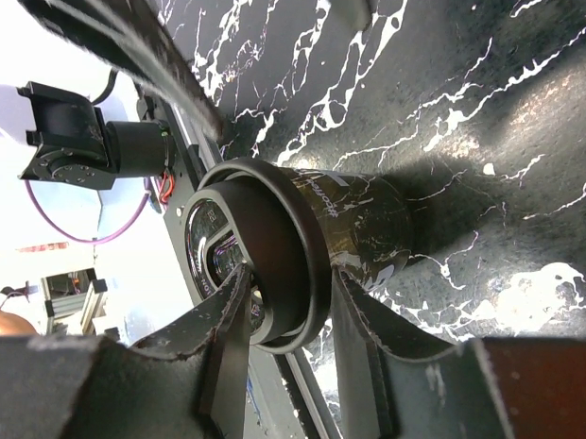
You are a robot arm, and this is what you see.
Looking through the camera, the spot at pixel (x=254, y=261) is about 13 centimeters away.
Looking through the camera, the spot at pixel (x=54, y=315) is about 197 centimeters away.
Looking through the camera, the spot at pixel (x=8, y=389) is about 3 centimeters away.
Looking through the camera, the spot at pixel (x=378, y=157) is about 22 centimeters away.
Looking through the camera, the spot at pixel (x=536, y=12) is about 15 centimeters away.
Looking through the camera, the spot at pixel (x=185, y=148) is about 42 centimeters away.
